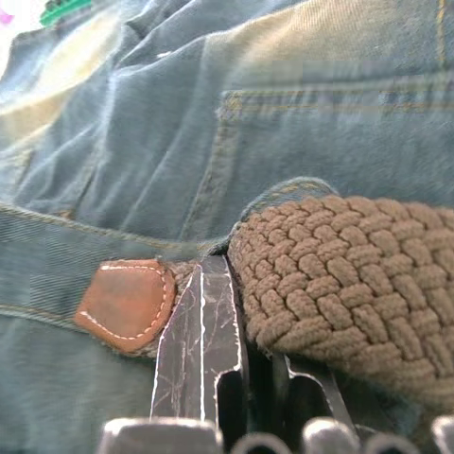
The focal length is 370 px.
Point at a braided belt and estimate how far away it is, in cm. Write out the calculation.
Location: (362, 285)
Edge pixels: (369, 383), (376, 200)
Size in pixels = sqrt((376 - 369)**2 + (383 - 200)**2) = 183 px
Actual size ~ 3.2 cm
Depth = focal length * actual size / size in pixels = 370 * 3.2 / 183 = 6.5 cm
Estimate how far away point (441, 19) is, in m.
0.116
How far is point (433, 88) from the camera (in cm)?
10.8
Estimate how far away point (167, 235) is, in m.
0.142
